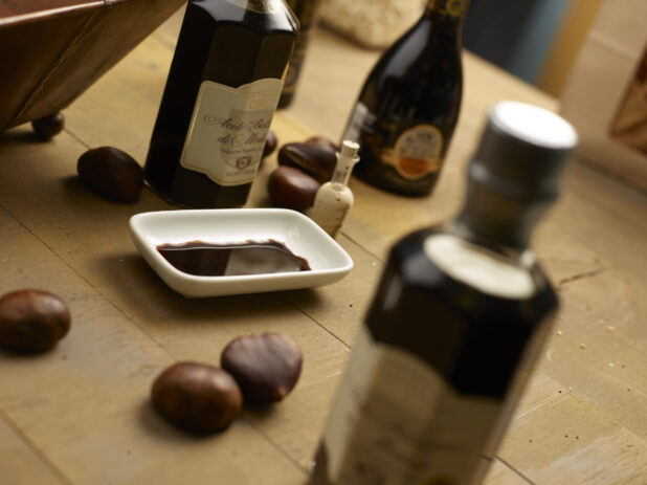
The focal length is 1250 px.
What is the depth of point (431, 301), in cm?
34.9
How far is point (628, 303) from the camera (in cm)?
62.0
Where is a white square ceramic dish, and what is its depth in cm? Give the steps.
Position in the image: (239, 232)
Endpoints: (132, 238), (350, 257)
Size in pixels = √((350 - 132)² + (257 - 238)²) = 219 px
Real size ≈ 9.1 cm
Distance from the camera = focal length × real size / size in pixels = 1250 × 9.1 / 219 = 51.9 cm
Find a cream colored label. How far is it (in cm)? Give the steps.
Position in the image: (480, 267)
Endpoints: (424, 243), (534, 291)
Size in pixels = √((534 - 424)² + (291 - 243)²) = 120 px
Real size ≈ 3.4 cm
Distance from the camera = focal length × real size / size in pixels = 1250 × 3.4 / 120 = 35.4 cm
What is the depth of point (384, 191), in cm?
65.1
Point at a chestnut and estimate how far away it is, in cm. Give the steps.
Position in the image: (197, 397)
Endpoints: (153, 387), (242, 408)
Size in pixels = √((242 - 153)² + (408 - 387)²) = 91 px
Real size ≈ 3.0 cm
Distance from the camera = focal length × real size / size in pixels = 1250 × 3.0 / 91 = 41.2 cm
